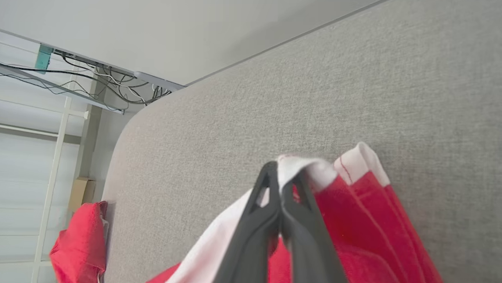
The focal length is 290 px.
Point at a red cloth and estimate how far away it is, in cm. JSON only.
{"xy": [77, 252], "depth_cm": 37.9}
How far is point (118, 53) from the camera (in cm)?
70.8
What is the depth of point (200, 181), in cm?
28.5
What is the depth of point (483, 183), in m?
0.128
